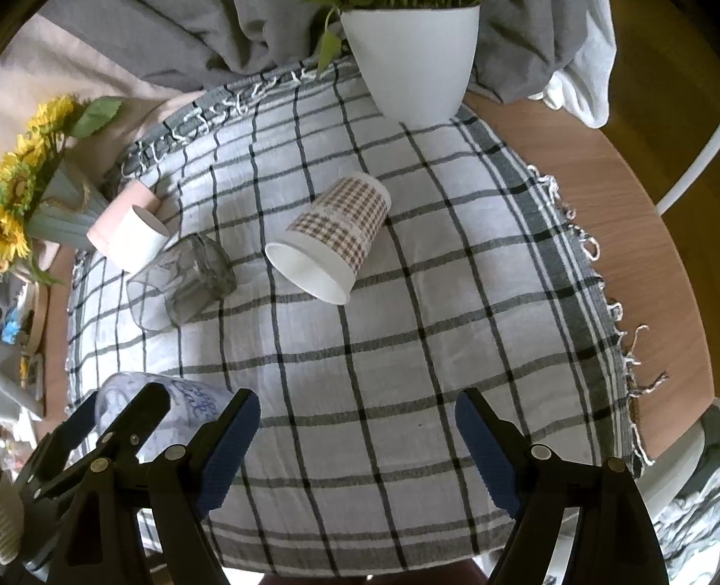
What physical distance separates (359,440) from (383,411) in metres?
0.03

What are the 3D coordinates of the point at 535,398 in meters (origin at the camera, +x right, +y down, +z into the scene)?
(0.137, 0.080, 0.189)

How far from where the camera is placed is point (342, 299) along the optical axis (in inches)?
8.71

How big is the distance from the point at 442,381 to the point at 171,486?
7.55 inches

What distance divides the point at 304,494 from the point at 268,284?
18.6 centimetres

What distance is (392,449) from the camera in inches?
7.75

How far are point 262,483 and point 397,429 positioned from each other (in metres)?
0.13

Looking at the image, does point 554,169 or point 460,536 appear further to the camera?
point 554,169

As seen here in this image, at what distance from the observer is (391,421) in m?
0.20

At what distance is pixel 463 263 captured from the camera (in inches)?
9.30

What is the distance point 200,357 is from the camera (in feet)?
0.82

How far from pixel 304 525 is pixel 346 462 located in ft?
0.24

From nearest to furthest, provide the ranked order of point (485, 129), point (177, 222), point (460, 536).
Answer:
1. point (460, 536)
2. point (485, 129)
3. point (177, 222)

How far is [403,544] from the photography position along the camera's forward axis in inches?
6.54

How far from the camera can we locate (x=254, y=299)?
0.851 feet

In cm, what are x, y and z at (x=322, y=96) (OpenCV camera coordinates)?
(-5.2, -28.0, 35.1)

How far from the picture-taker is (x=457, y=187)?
26.2 centimetres

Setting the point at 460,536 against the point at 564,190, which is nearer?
the point at 460,536

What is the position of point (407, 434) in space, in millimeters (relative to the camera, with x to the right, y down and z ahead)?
(36, 105, 199)

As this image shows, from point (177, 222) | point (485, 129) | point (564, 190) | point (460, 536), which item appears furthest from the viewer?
point (177, 222)

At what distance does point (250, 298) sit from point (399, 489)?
0.21m

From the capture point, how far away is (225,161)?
1.112ft
